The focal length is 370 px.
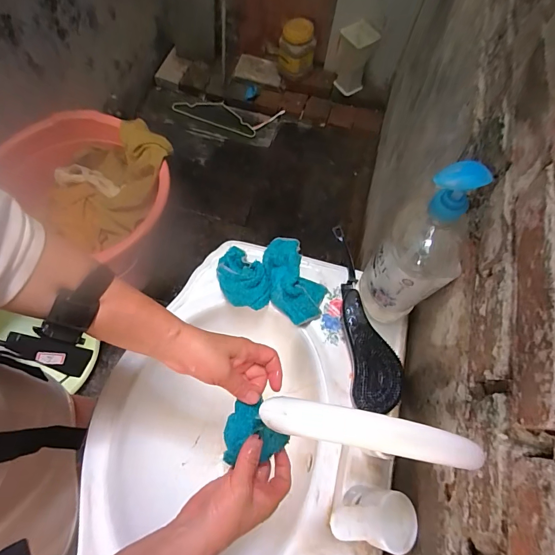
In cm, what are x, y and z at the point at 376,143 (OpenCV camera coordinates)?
(43.9, -60.1, 167.5)

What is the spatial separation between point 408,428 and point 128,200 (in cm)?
101.1

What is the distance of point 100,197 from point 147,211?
0.16 meters

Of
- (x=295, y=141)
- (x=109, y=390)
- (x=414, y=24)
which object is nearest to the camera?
(x=109, y=390)

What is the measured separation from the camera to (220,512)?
33.4cm

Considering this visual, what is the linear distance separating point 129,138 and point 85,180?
0.624ft

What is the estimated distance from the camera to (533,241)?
0.35m

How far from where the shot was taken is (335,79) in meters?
1.78

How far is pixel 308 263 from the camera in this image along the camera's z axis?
0.61 metres

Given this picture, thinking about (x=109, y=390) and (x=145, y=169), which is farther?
(x=145, y=169)

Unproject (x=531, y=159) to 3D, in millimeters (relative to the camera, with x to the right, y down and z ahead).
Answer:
(260, -121, 395)

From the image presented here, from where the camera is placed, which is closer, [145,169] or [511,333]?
[511,333]

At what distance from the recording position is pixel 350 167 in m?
1.63

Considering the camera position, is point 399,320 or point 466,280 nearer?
point 466,280

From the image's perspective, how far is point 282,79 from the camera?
6.010 feet

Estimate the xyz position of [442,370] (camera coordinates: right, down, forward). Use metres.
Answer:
(0.193, 0.109, 0.441)

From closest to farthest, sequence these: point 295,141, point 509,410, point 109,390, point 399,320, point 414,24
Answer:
point 509,410
point 109,390
point 399,320
point 414,24
point 295,141

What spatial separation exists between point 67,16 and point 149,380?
4.106 ft

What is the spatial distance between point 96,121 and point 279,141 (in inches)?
34.59

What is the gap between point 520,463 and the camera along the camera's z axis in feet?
0.93

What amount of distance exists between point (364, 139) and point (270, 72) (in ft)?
1.99

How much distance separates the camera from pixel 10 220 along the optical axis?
0.28 m

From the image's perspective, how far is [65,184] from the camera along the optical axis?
1066 millimetres
